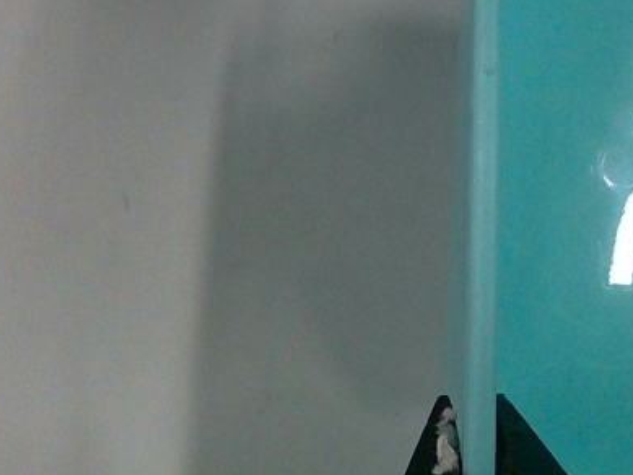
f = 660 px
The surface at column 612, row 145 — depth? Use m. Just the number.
0.190
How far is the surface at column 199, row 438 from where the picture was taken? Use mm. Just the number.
230
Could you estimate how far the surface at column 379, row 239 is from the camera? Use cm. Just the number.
25.0
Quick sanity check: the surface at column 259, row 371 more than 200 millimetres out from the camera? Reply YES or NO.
YES.
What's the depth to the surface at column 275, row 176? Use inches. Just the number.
10.3
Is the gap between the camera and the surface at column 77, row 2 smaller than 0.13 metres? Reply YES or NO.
NO.
